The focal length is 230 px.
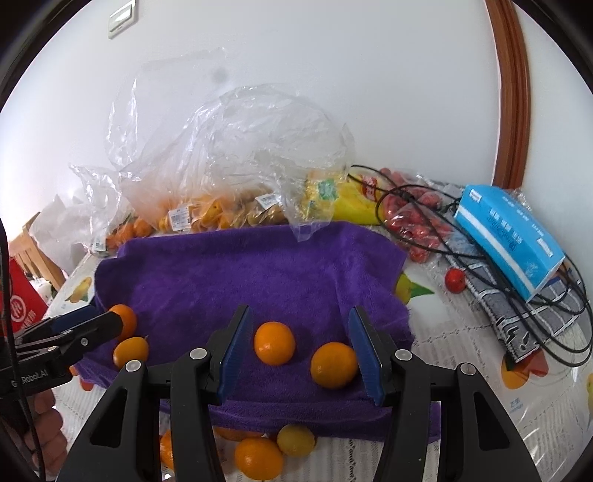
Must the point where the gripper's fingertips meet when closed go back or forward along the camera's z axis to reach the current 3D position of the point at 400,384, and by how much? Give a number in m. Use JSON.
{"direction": "back", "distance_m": 0.069}

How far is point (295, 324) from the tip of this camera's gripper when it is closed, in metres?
0.074

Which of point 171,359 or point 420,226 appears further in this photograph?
point 420,226

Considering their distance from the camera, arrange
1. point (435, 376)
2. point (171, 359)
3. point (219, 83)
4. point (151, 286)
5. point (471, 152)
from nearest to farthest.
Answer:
point (435, 376) < point (171, 359) < point (151, 286) < point (219, 83) < point (471, 152)

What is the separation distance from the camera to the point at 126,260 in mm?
257

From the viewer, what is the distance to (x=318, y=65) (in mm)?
285

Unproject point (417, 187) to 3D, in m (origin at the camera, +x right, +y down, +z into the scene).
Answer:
(0.174, -0.097, 0.301)

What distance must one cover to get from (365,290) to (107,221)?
33.7 cm

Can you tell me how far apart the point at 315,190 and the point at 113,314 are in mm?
270

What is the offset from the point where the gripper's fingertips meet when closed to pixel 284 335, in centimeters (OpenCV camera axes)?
(-1.3, 2.5, 3.2)

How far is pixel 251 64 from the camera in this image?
282 mm

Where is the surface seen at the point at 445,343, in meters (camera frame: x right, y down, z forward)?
(0.128, 0.081, 0.161)

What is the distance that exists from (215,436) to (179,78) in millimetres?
514

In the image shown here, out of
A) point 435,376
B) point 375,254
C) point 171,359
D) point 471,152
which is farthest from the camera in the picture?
point 471,152

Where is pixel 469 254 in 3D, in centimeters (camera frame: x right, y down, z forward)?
(19.7, 0.3, 21.4)

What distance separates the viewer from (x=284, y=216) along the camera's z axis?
1.024ft

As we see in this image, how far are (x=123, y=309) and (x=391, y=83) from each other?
509mm

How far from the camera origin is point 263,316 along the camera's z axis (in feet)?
0.684

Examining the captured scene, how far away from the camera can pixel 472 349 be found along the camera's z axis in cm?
14.7

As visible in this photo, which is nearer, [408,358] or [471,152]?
[408,358]

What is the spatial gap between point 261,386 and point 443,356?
0.153 m

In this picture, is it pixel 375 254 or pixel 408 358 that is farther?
pixel 375 254

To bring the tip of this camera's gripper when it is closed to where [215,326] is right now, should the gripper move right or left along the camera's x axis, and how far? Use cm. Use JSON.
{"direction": "left", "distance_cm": 8.4}

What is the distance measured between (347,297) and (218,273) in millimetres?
157

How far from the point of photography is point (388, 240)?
0.245 metres

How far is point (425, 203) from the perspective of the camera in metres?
0.276

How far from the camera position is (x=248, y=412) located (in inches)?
4.41
